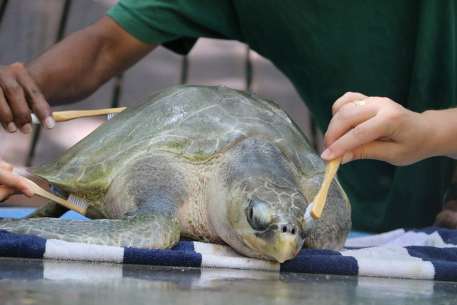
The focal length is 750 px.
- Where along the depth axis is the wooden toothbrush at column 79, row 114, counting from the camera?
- Around 117.2 centimeters.
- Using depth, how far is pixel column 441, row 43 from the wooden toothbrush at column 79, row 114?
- 62.2 centimeters or so.
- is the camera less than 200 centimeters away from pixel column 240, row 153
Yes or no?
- yes
